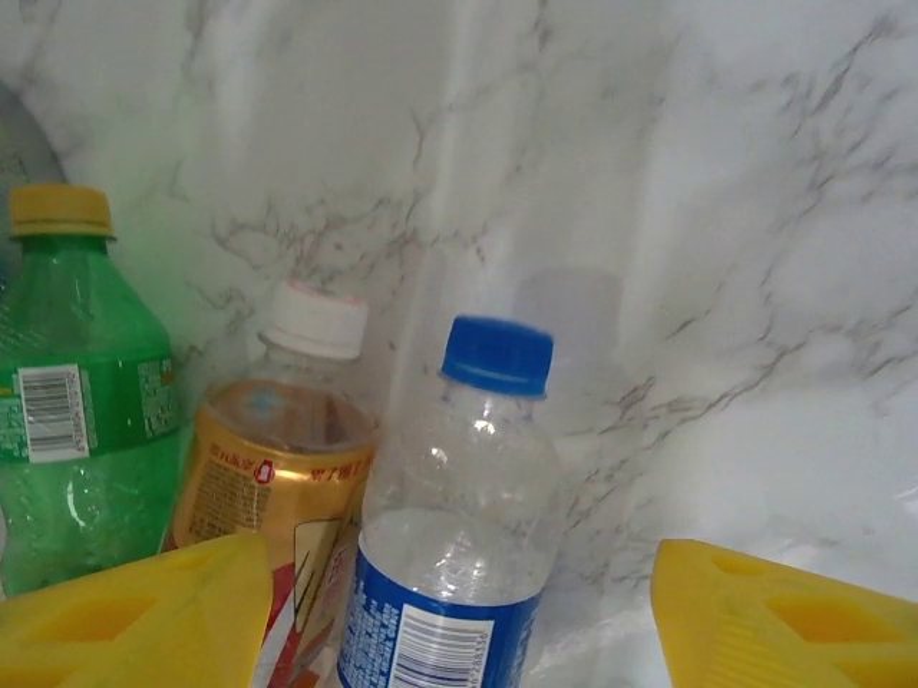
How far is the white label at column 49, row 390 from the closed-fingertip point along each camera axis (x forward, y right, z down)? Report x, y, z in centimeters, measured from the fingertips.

8.8, -13.3, -2.2

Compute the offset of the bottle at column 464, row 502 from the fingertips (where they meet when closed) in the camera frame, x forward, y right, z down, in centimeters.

5.7, 0.1, 0.5

